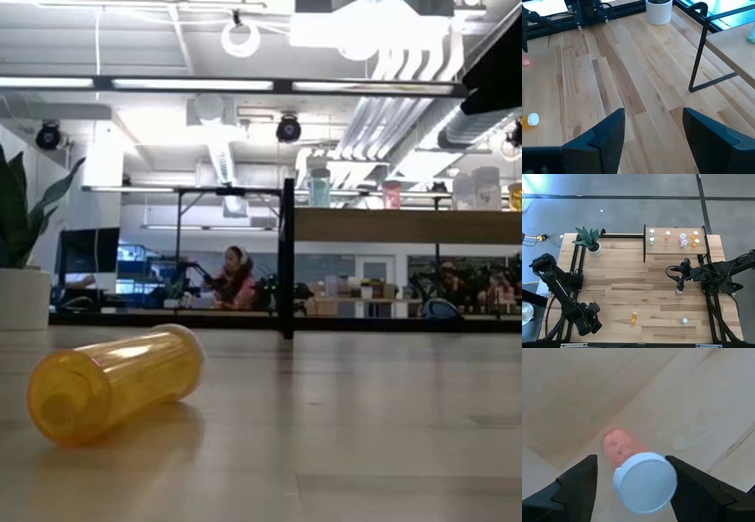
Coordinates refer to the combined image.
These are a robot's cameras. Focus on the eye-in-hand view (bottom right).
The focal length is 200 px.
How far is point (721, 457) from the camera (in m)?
0.172
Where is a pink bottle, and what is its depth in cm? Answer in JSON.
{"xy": [621, 443], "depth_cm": 14.0}
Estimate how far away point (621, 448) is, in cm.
13.9
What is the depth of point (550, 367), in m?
0.125
